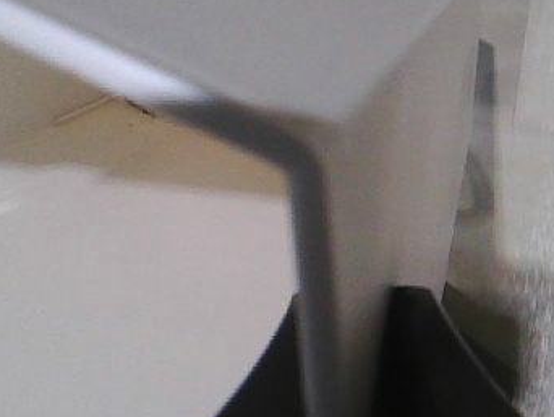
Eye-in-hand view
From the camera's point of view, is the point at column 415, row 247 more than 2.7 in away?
Yes.

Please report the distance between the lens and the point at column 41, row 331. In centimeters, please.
Around 33.4 cm.

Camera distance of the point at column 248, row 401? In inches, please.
3.4 in or so.

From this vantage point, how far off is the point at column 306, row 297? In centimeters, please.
About 9.9 cm.

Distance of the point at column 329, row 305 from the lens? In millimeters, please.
I'd estimate 98 mm.

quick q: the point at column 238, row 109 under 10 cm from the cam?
Yes.

